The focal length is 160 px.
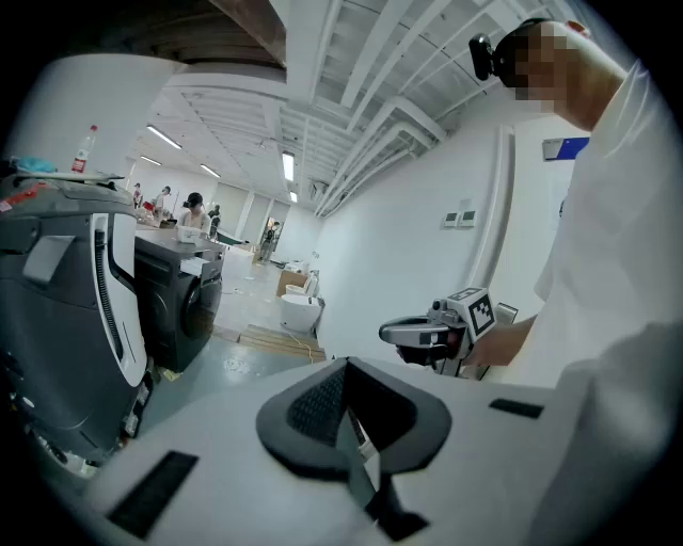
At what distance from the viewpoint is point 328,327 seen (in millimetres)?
2144

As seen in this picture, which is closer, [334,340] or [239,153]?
[334,340]

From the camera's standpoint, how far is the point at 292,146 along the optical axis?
2.054 metres

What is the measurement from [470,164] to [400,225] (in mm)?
671

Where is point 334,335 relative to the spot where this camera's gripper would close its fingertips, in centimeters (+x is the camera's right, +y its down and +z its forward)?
(-10.0, 68.9, 174.5)

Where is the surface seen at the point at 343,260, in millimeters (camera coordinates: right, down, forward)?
(12, -195, 2406)

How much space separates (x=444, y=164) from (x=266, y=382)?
1.381 metres

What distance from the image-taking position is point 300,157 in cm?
242.4

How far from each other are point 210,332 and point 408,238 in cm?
181.7

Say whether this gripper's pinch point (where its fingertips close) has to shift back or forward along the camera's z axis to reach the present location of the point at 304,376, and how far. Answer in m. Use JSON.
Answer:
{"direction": "back", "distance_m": 0.032}

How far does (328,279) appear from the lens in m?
2.877

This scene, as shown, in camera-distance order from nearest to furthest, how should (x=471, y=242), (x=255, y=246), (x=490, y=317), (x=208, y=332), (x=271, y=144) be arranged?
(x=490, y=317) → (x=471, y=242) → (x=208, y=332) → (x=271, y=144) → (x=255, y=246)

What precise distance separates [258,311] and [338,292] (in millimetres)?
1481

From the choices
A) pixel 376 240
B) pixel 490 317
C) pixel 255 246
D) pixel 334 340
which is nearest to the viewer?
pixel 490 317

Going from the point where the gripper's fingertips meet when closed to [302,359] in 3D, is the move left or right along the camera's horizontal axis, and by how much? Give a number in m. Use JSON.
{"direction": "left", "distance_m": 0.409}

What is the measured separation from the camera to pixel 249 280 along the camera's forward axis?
368.3 cm

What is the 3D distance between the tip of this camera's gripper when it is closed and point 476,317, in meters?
0.211

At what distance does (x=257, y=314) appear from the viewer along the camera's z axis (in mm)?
2461

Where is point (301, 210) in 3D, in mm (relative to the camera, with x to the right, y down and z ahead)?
(-1344, -2084, 5017)

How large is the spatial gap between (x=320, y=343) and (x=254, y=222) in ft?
14.912

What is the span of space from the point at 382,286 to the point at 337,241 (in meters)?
1.976

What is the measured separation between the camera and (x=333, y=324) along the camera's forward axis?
2012 millimetres

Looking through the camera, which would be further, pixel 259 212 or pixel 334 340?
pixel 259 212

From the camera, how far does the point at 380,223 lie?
63.92 inches

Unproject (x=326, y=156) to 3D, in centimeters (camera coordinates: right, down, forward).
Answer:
(-28.1, -203.8, 241.6)

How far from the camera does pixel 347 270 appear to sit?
2.125 metres
